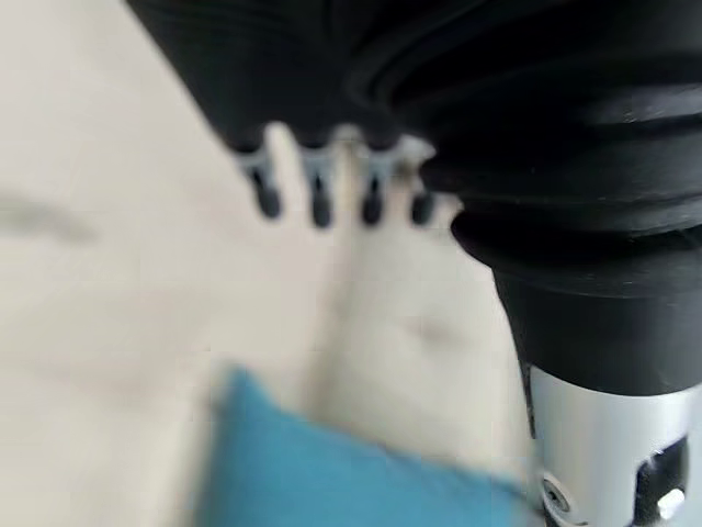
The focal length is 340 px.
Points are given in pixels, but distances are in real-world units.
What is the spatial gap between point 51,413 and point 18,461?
4.0cm

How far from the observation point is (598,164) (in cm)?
5.9

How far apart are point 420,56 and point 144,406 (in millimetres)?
432

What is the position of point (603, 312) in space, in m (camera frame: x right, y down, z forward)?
(0.066, 0.008, 0.092)

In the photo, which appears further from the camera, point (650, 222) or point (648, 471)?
point (648, 471)

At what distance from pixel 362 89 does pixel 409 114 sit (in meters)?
0.01

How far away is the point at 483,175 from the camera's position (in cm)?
7.1

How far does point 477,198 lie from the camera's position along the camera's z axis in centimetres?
8.5

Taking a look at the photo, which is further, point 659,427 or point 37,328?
point 37,328

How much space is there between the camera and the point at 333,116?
9.6cm

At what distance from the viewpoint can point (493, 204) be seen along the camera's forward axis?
0.09m

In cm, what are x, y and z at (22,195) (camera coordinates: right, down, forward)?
(-28.5, -7.4, 28.9)

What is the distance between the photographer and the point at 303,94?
0.09 m

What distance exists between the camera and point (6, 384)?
10.66 inches

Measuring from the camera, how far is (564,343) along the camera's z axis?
0.10 metres

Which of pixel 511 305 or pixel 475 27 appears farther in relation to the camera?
pixel 511 305
